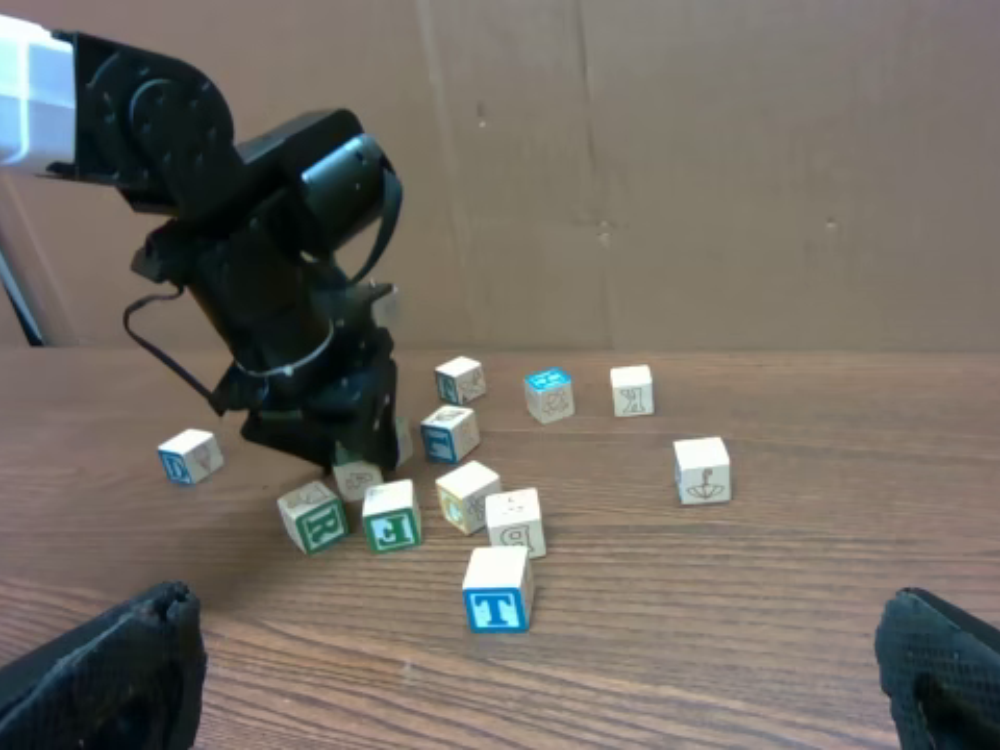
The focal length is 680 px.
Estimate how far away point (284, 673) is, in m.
0.334
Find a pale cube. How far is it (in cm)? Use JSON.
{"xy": [698, 455], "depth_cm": 41.1}
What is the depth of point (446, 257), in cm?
66.4
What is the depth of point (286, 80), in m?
0.636
